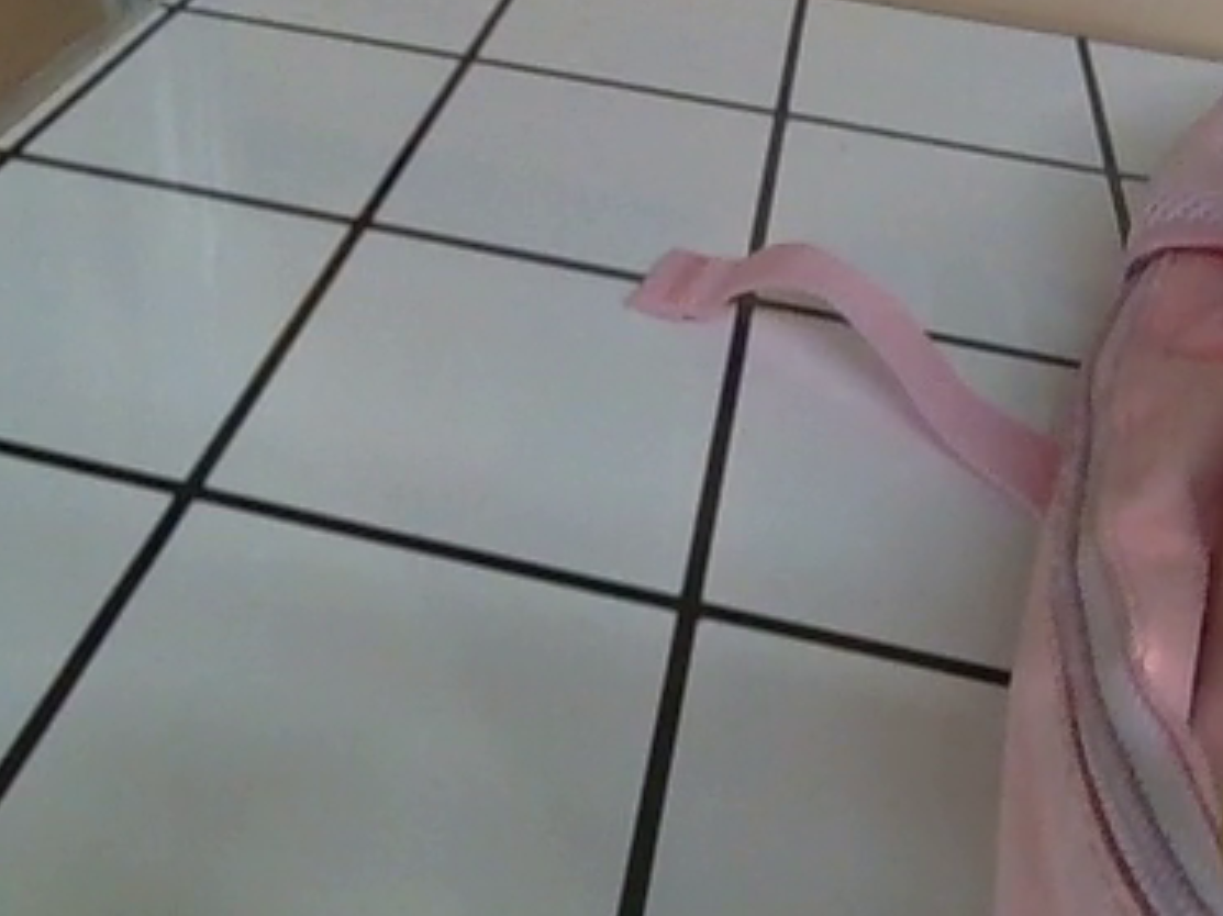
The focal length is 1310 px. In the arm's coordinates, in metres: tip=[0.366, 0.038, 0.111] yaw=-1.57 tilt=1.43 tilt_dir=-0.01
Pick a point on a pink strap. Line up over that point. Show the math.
Pink strap: at (1013, 459)
Spot straight below the gripper: below the image
Gap right in the image ~ 0.105 m
Gap up in the image ~ 0.153 m
Image right, in the arm's axes = (cos(yaw), sin(yaw)) = (cos(-1.57), sin(-1.57)) = (0.001, -1.000)
Image up, in the arm's axes = (-sin(yaw), cos(yaw)) = (1.000, 0.001)
Move = gap right * image right + gap up * image up = 0.105 * (0.001, -1.000) + 0.153 * (1.000, 0.001) = (0.153, -0.105) m
Goal = tip + move = (0.366, 0.038) + (0.153, -0.105) = (0.519, -0.067) m
Length of the move = sqrt(0.153**2 + (-0.105)**2) = 0.186 m
Lined up to begin with (within 0.02 m)? 0.186 >= 0.02, so no
